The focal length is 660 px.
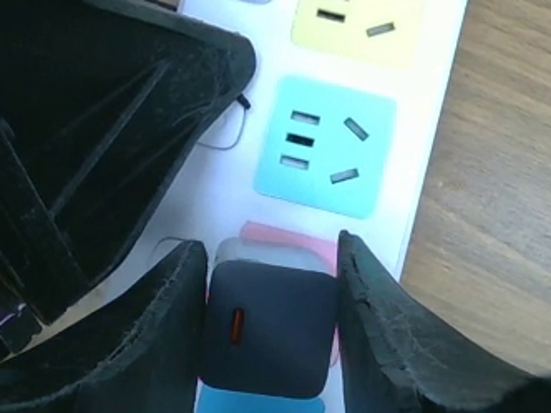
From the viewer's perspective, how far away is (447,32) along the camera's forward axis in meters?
0.18

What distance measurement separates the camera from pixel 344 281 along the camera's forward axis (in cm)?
12.3

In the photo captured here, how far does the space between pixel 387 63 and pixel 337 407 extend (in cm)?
9.5

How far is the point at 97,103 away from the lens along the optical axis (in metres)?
0.13

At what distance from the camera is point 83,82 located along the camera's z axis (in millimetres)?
127

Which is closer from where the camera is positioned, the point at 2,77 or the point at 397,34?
the point at 2,77

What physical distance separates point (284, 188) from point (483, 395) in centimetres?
11.9

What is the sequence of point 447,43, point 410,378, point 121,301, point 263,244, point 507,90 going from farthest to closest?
point 507,90
point 447,43
point 263,244
point 121,301
point 410,378

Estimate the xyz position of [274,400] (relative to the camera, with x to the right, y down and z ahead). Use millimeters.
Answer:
(0, 53, 183)

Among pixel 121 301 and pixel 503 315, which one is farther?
pixel 503 315

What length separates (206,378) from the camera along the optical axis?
14.0 centimetres

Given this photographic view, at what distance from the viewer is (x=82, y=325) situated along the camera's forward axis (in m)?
0.10

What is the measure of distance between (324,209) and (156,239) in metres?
0.05

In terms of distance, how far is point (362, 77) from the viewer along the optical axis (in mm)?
178

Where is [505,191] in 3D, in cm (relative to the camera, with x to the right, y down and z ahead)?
(7.3, -0.5, 20.7)

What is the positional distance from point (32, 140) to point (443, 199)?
13.1 centimetres

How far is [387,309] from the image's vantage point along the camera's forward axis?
0.10 metres

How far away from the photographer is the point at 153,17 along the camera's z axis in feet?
0.44

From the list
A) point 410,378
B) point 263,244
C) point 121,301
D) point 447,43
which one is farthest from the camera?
point 447,43

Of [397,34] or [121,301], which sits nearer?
[121,301]

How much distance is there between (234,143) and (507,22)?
9.8cm

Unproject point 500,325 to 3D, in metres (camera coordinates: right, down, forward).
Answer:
(0.072, 0.038, 0.209)

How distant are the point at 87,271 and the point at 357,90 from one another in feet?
0.29
